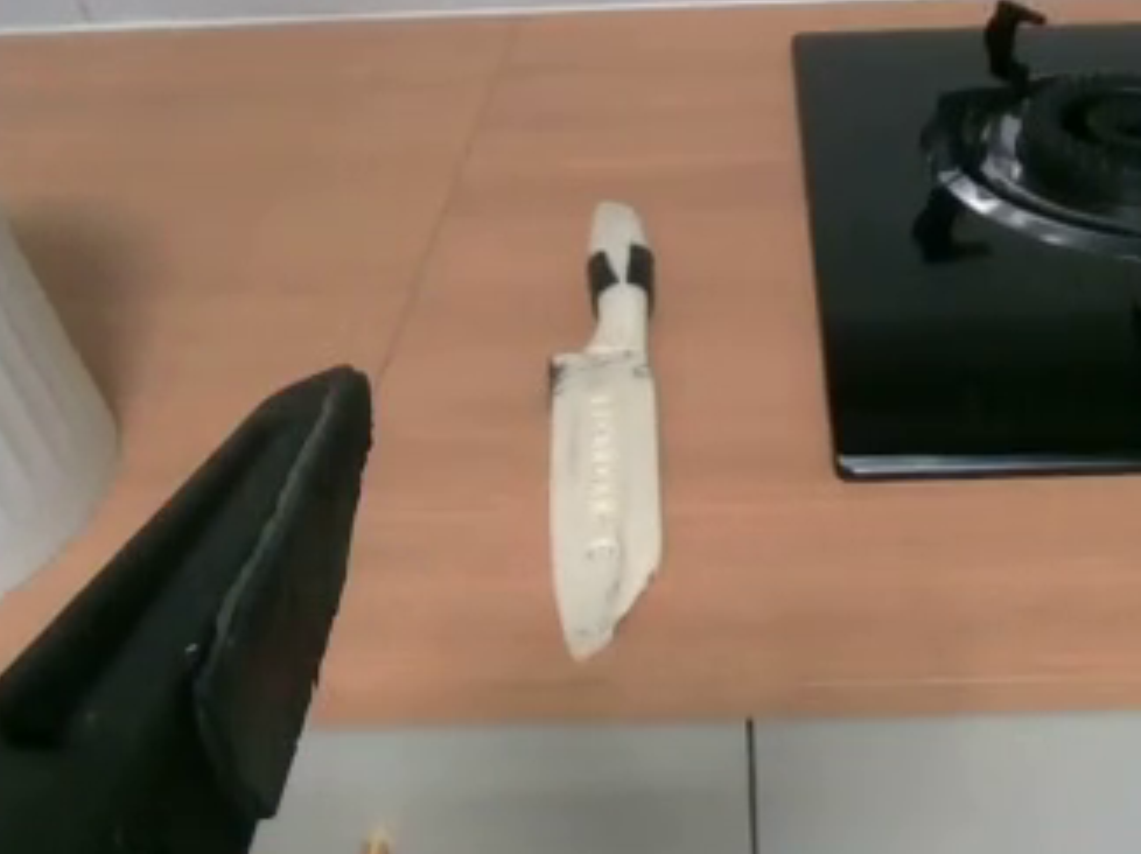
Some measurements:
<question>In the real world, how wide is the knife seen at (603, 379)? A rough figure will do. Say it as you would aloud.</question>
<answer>Thirty-nine millimetres</answer>
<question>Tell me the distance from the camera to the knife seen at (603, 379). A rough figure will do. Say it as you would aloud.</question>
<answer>Four hundred sixty-one millimetres</answer>
